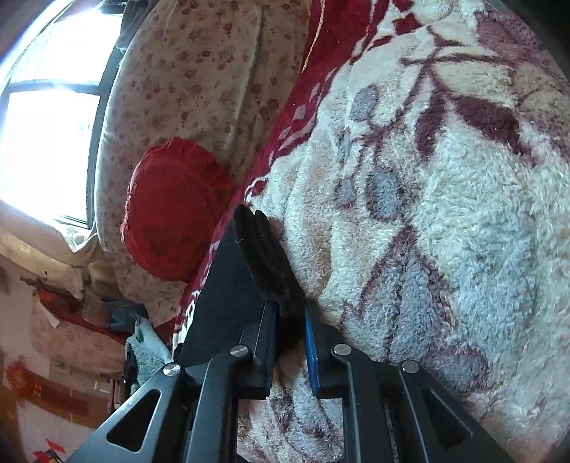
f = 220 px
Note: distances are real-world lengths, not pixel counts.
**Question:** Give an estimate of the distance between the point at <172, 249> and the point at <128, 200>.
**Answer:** 182 millimetres

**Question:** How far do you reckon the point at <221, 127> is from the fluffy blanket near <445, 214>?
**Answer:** 477 millimetres

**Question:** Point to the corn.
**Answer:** The camera can't see the corn from here.

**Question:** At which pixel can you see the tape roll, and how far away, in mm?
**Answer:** I'd need a view that shows the tape roll, and this one doesn't.

